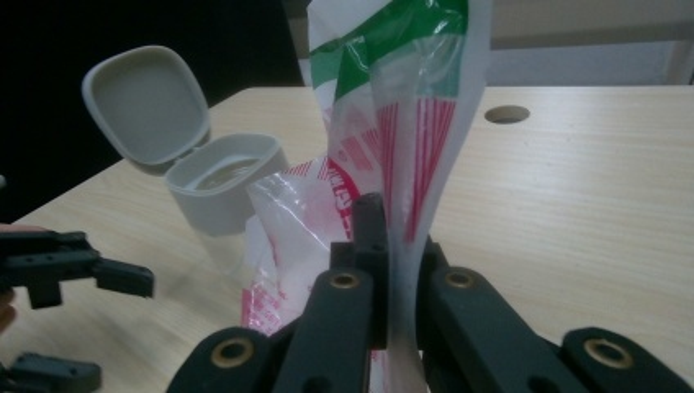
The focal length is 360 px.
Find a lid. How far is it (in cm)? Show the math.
Location: (146, 102)
Edges: (104, 135), (190, 74)
Span in pixels = sqrt((190 - 104)^2 + (135 - 74)^2) = 105 px
Actual span ≈ 7.6 cm
Depth = focal length * actual span / span in pixels = 360 * 7.6 / 105 = 26.1 cm
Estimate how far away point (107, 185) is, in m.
0.521
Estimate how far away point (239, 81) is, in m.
1.127
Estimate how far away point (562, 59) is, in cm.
199.6
